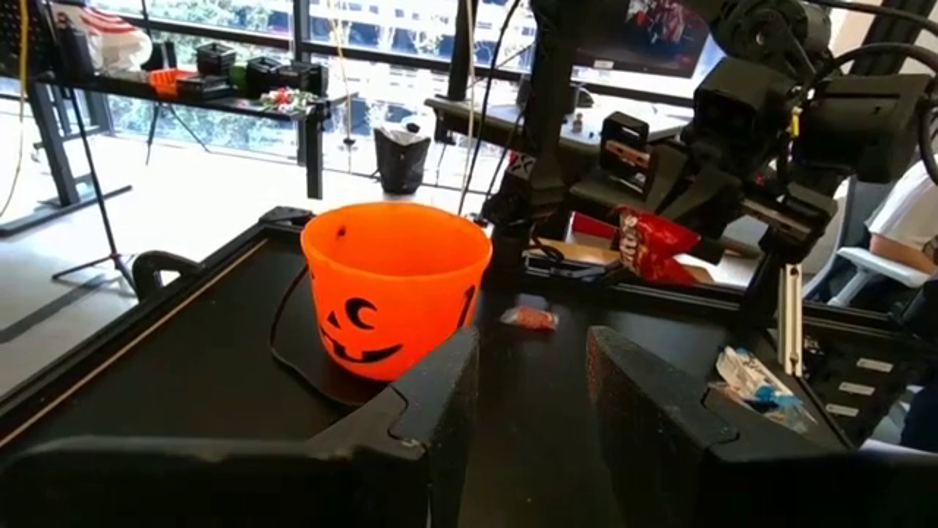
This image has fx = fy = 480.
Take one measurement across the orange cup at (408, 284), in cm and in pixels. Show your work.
Physical size ≈ 15.5 cm
Edge pixels: (315, 304), (484, 269)
Size in the image = √((484 - 315)² + (304 - 269)²) = 173 px
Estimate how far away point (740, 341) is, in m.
0.622
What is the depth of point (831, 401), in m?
0.688
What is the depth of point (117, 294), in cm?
191.6
